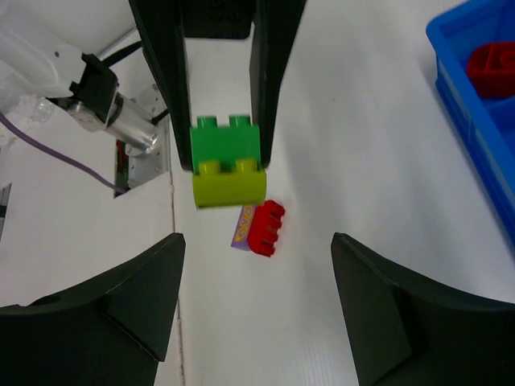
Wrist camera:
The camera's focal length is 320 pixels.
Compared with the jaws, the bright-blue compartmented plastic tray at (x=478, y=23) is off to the right.
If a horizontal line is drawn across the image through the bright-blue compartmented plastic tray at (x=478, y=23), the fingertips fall below it.
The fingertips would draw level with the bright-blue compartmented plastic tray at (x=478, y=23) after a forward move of 8.4 in.
